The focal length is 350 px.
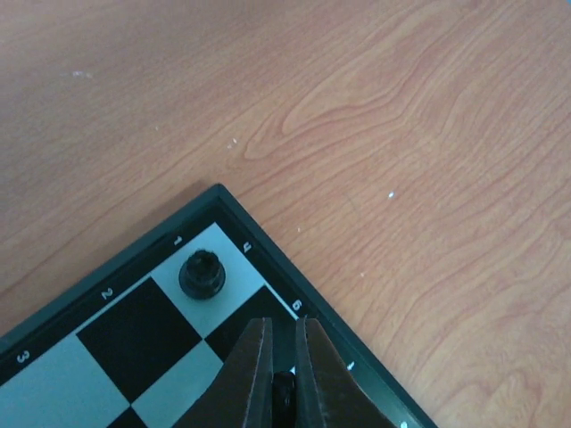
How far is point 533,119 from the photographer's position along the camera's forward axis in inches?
9.31

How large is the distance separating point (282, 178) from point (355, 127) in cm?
5.6

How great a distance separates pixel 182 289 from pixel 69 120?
10.0cm

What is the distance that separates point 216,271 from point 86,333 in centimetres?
5.0

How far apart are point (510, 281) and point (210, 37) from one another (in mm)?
216

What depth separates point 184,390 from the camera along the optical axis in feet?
0.406

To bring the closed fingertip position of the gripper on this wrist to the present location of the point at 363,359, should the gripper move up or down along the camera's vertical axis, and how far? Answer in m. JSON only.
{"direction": "down", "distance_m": 0.024}

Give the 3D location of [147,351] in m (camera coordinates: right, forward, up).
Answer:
(-0.048, 0.125, -0.049)

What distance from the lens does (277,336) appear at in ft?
0.449

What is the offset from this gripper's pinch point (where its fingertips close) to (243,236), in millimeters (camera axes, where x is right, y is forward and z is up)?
(-17, 51, 26)

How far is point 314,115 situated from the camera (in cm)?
19.5

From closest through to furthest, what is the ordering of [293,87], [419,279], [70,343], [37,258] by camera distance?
[70,343]
[37,258]
[419,279]
[293,87]

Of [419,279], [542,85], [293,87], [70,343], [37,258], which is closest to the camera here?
[70,343]

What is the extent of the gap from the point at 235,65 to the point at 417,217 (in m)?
0.131

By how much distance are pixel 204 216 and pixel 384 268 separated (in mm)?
92

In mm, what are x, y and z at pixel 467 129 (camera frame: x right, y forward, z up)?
(117, 219, 54)

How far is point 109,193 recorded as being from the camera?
156 mm

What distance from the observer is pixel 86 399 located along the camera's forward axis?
4.58 inches

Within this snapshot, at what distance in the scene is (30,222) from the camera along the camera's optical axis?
145 mm

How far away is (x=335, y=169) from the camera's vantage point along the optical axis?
18.7cm

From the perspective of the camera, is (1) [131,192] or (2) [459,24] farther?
(2) [459,24]

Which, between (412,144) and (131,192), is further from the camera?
(412,144)

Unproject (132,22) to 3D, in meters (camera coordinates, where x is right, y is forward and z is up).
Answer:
(-0.081, 0.187, 0.105)

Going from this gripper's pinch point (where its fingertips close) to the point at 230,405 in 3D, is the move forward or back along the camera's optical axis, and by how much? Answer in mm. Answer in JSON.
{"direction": "back", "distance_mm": 41}

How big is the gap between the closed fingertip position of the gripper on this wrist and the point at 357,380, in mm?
61

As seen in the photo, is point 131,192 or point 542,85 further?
point 542,85

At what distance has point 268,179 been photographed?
0.176 meters
